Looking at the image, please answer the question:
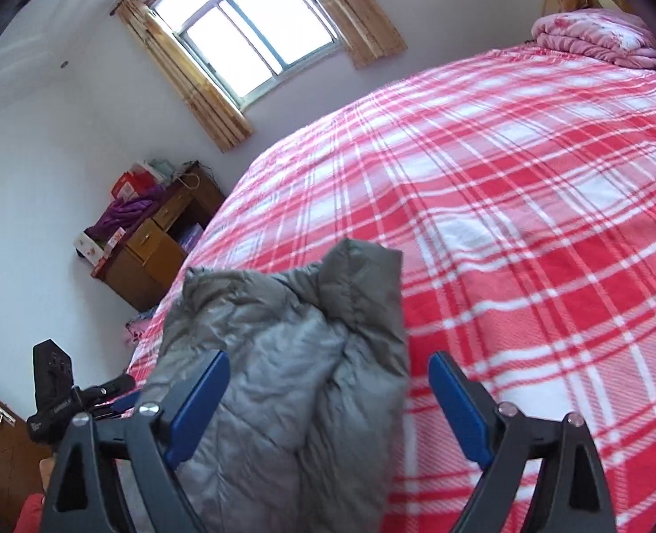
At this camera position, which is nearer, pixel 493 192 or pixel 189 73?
pixel 493 192

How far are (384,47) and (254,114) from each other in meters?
1.076

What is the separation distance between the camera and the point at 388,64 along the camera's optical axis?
148.2cm

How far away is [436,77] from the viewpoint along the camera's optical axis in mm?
804

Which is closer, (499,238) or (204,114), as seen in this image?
(499,238)

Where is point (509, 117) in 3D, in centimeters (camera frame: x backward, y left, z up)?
(-36.1, -33.3, 28.0)

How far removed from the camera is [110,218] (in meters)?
1.325

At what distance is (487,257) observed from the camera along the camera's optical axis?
221 mm

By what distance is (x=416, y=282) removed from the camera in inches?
9.80

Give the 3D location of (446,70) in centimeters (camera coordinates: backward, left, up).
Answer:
(-83.1, -48.9, 82.0)

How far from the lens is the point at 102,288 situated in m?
1.443

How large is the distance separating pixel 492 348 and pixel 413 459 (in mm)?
97

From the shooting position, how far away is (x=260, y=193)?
0.761 m

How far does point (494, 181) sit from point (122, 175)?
93.47 inches

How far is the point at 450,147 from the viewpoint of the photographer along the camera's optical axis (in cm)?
38.6

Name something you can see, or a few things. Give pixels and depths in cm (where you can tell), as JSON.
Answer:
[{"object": "wooden desk", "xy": [152, 247], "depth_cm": 142.9}, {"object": "folded pink quilt", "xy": [597, 38]}, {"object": "plaid bed", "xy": [512, 224], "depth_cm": 22.7}, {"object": "window", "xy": [254, 38]}]

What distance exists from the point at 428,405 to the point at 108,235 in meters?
1.925

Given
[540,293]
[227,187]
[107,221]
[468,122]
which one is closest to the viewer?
[540,293]
